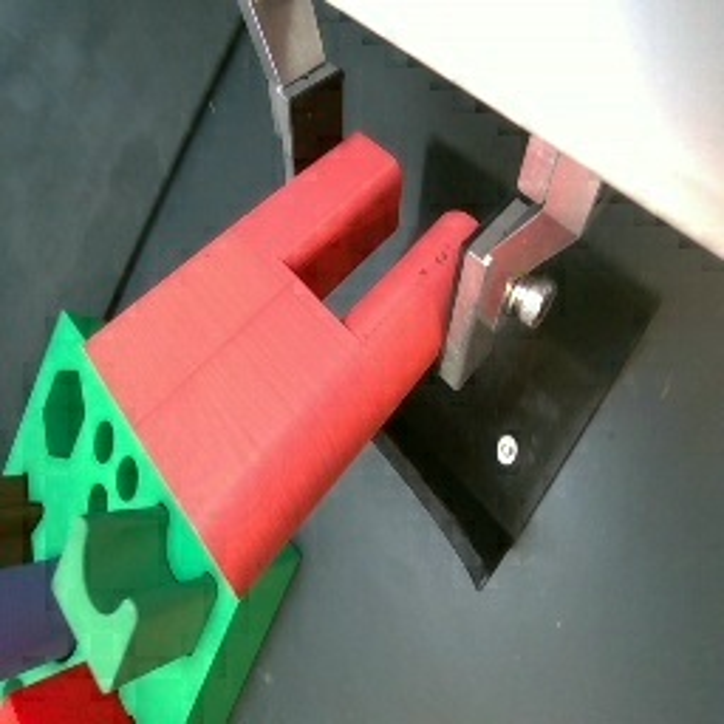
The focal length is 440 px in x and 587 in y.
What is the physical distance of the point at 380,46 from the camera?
28.8cm

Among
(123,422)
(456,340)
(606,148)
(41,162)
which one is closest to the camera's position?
(606,148)

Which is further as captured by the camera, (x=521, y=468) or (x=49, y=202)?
(x=49, y=202)

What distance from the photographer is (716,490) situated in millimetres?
188

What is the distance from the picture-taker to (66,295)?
369 millimetres

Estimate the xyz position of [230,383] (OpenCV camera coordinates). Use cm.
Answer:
(-3.2, 0.4, 11.7)

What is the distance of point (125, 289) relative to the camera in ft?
1.247

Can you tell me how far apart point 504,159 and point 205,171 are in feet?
0.755

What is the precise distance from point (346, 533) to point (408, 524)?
0.040 m

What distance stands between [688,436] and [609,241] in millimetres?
76

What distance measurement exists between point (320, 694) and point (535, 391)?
0.593 ft

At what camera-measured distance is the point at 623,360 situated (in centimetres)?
19.3

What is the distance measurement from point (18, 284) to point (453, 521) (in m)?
0.376

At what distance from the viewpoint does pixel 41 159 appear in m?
0.337

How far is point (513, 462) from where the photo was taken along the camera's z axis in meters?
0.219

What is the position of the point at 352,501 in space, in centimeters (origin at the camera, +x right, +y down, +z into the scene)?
(-0.1, 6.2, 26.5)

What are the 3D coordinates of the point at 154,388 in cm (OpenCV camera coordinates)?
(-5.2, 0.5, 11.5)

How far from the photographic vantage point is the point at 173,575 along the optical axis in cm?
25.6

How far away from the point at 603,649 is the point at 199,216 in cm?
33.5

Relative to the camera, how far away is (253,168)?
1.077ft

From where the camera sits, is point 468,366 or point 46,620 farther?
point 46,620

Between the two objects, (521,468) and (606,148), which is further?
(521,468)

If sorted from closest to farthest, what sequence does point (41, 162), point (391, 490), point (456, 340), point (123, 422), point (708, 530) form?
point (456, 340)
point (708, 530)
point (391, 490)
point (123, 422)
point (41, 162)
